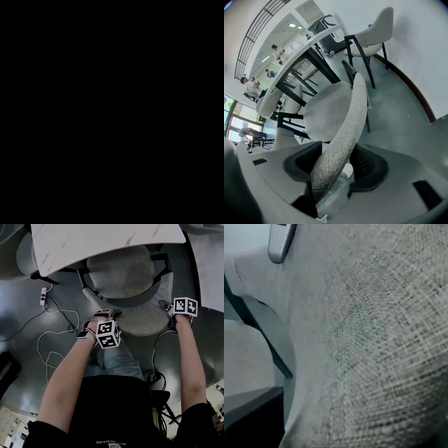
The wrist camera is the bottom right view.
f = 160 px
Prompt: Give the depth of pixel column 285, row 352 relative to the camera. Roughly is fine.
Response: Maybe 91 cm.

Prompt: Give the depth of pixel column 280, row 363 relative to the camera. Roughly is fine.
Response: Maybe 69 cm.

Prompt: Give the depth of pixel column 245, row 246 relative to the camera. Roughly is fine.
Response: Maybe 86 cm.

